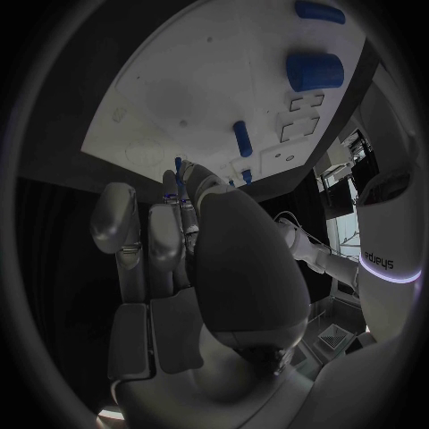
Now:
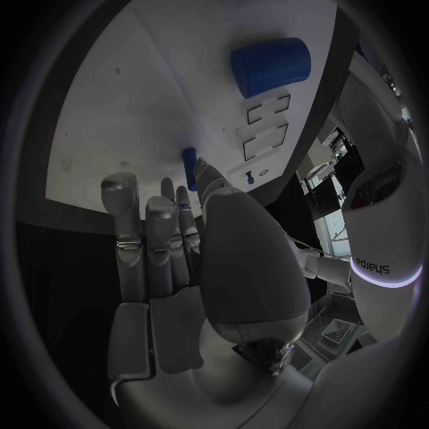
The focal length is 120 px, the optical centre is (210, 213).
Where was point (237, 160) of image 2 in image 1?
[272, 141]
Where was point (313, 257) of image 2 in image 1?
[323, 253]
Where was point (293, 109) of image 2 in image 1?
[324, 106]
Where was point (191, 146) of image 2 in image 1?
[243, 119]
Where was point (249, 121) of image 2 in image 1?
[291, 109]
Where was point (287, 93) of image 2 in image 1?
[322, 93]
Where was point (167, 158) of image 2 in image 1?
[220, 126]
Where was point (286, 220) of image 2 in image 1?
[299, 214]
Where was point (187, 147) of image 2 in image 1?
[238, 120]
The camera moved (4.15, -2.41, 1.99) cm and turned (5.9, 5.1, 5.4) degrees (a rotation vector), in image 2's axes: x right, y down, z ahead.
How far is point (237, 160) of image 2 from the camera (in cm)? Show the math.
Same point in image 1: (272, 141)
Lens distortion: too large to triangulate
Depth ≈ 20.0 cm
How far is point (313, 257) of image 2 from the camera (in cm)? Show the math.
Same point in image 1: (323, 253)
Lens distortion: too large to triangulate
Depth ≈ 43.5 cm
